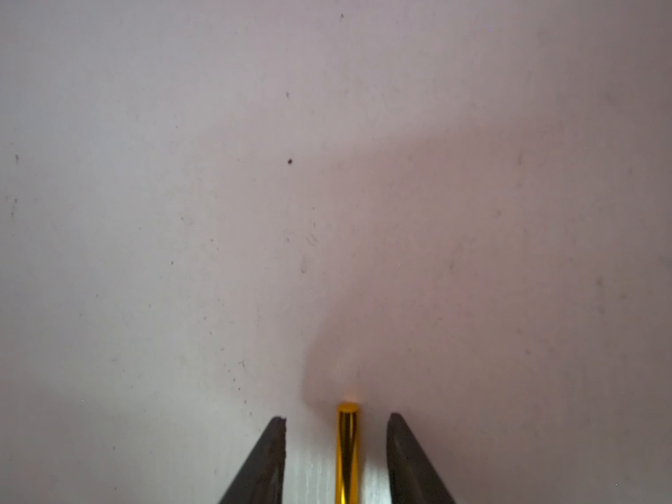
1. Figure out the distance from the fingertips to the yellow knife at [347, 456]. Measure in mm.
14
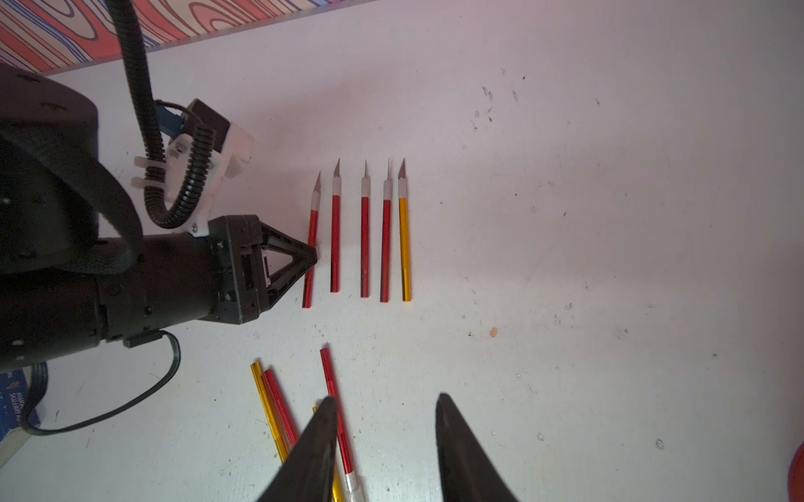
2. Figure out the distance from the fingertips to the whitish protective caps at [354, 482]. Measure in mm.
192
